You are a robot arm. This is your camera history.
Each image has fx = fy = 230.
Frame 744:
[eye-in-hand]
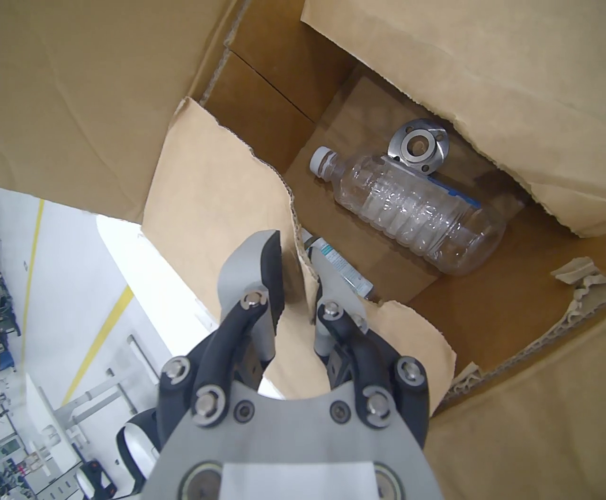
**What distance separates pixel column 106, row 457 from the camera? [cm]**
about 258 centimetres

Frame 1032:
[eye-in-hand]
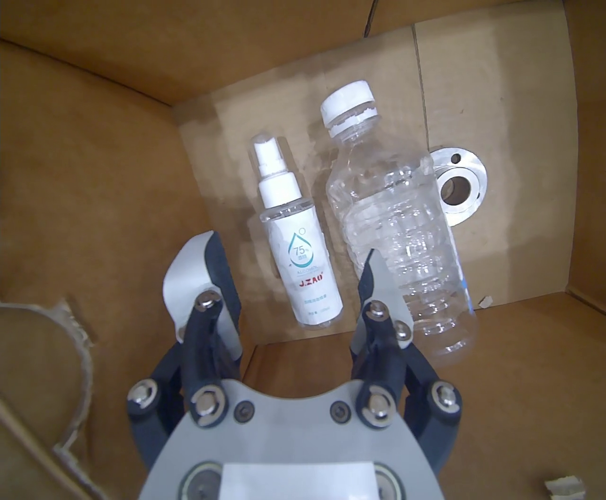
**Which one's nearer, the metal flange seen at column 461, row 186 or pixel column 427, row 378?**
pixel column 427, row 378

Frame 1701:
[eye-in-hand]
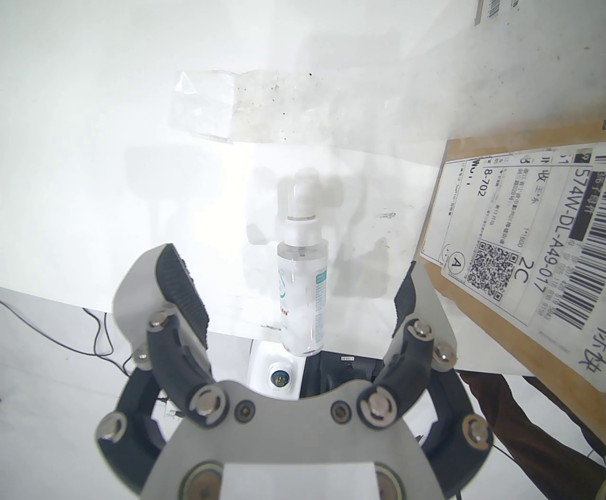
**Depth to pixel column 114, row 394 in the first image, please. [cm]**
about 191 centimetres

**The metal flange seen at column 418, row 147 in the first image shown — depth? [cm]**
about 23 centimetres

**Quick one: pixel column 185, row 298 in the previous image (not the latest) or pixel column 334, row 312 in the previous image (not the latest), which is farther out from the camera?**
pixel column 334, row 312 in the previous image (not the latest)

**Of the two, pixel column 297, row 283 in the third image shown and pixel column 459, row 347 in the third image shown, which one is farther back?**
pixel column 459, row 347 in the third image shown

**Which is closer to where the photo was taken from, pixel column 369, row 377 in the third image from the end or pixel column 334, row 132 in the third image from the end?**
pixel column 369, row 377 in the third image from the end

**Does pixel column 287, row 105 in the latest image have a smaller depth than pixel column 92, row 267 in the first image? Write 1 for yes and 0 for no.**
1

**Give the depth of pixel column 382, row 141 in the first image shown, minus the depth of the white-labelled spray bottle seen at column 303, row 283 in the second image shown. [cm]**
9 centimetres

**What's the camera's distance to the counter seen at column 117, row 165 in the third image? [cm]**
about 17 centimetres

